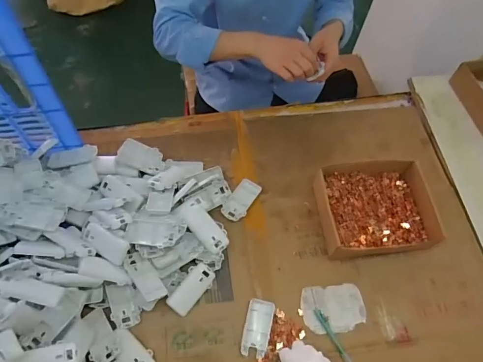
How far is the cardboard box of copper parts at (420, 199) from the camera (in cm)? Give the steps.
Opposite edges: (317, 210), (436, 210)
Real size ~ 24.1 cm
Size in pixels = 436 - 317 = 119 px
Focal length ~ 380 px
Depth = focal length * real size / size in pixels = 380 * 24.1 / 119 = 77.0 cm
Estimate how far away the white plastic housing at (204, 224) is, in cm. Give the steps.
Opposite edges: (184, 203), (224, 249)
Real size ~ 11.6 cm
Size in pixels = sqrt((224 - 184)**2 + (249 - 203)**2) = 61 px
Depth = focal length * real size / size in pixels = 380 * 11.6 / 61 = 72.3 cm
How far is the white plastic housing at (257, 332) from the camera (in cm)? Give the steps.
Opposite edges: (258, 298), (246, 356)
Real size ~ 10.5 cm
Size in pixels = sqrt((258 - 246)**2 + (356 - 298)**2) = 59 px
Depth = focal length * real size / size in pixels = 380 * 10.5 / 59 = 67.6 cm
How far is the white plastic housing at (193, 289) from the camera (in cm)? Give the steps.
Opposite edges: (210, 267), (173, 310)
Real size ~ 10.3 cm
Size in pixels = sqrt((210 - 173)**2 + (310 - 267)**2) = 57 px
Depth = focal length * real size / size in pixels = 380 * 10.3 / 57 = 68.7 cm
